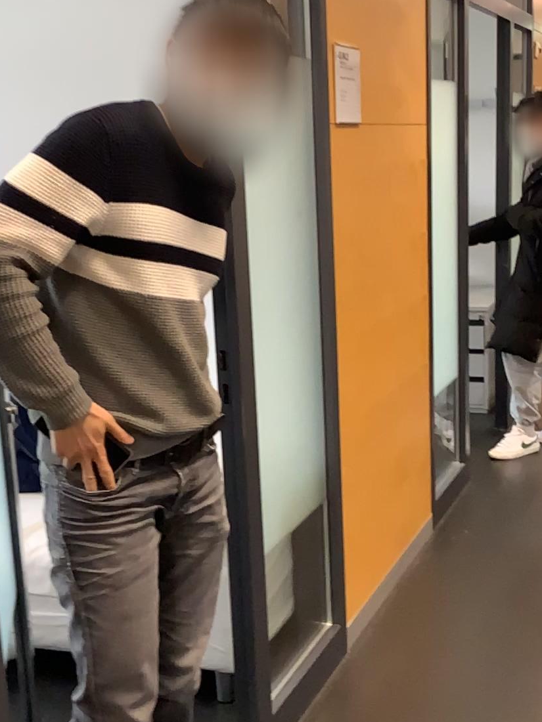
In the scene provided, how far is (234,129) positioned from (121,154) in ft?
0.83

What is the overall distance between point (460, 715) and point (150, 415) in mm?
1462

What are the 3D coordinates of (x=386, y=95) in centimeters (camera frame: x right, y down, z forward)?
(38, -86, 340)

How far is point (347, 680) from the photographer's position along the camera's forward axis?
302cm

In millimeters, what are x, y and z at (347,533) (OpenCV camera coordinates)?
(240, 542, 3277)

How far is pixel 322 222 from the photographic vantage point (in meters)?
2.91

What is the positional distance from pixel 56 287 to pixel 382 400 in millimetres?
1851

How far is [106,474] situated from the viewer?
1791 mm

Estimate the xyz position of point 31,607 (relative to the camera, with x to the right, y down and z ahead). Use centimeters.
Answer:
(-60, 62, 266)

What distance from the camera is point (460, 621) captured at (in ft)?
11.0

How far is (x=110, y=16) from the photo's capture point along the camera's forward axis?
3591mm

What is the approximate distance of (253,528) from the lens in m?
2.50

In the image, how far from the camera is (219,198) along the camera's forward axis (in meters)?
1.87

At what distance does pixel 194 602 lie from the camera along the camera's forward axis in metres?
2.03

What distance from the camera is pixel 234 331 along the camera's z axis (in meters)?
2.30
